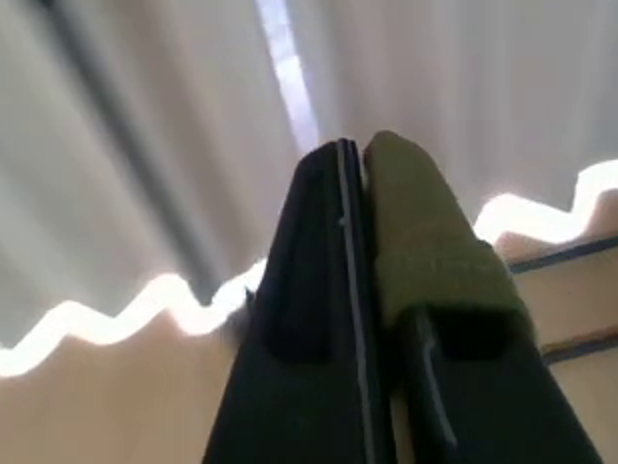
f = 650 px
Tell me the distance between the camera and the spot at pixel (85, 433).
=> 1.134 m
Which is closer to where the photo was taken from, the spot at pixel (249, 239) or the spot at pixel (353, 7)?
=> The spot at pixel (353, 7)
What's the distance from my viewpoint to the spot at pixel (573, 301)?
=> 1.086 m
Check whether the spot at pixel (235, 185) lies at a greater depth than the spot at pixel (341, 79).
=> Yep
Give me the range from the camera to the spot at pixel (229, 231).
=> 1.095 m
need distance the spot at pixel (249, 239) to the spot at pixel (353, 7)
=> 0.486 m
